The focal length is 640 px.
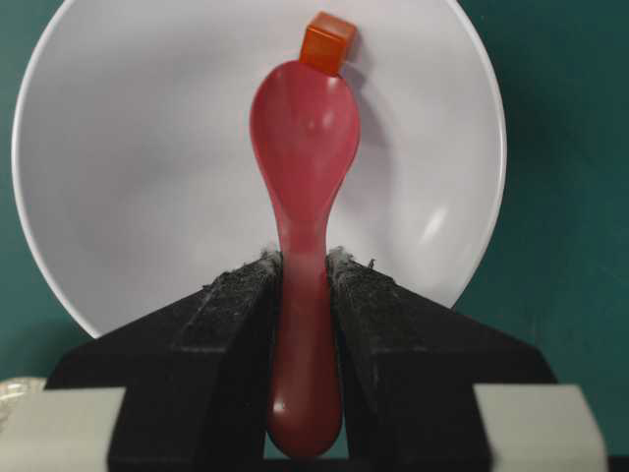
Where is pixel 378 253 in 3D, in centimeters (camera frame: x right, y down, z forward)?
(2.4, 0.3, 22.8)

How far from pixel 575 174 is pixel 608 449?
0.367 ft

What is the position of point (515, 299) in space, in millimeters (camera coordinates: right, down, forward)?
(83, 22, 260)

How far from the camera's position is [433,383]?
7.8cm

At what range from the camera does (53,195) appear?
0.689 feet

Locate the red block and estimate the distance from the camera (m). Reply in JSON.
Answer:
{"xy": [329, 44], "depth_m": 0.214}

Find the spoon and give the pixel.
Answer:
(303,147)

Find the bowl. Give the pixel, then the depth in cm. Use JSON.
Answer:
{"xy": [148, 177], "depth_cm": 24.2}

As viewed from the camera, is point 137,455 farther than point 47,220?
No

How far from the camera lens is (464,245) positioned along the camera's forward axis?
7.84 inches

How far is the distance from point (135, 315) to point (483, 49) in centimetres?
14.0

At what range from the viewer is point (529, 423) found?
70 mm

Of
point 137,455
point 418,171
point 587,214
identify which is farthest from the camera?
point 587,214

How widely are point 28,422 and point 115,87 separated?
0.584 ft

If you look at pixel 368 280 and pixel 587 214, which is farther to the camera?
pixel 587 214

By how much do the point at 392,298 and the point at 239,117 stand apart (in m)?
0.154

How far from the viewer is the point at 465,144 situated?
0.211 meters

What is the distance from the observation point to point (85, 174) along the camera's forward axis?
0.730ft

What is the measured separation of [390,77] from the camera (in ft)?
0.763

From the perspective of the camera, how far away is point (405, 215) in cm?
22.9
